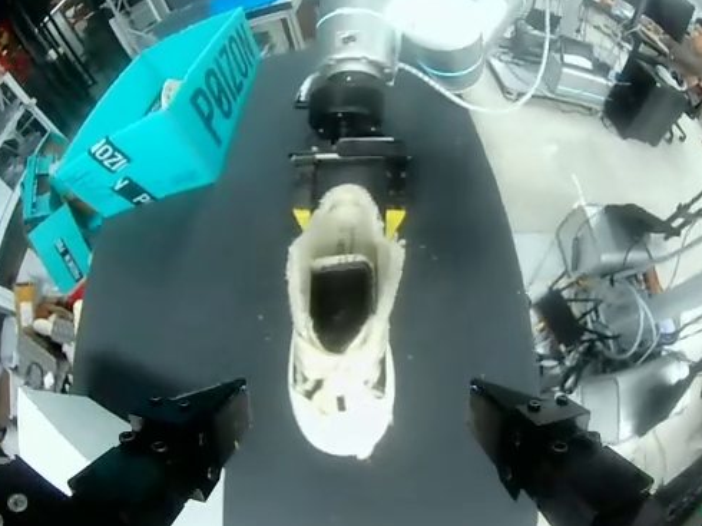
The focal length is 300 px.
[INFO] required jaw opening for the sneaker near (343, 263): 7 centimeters
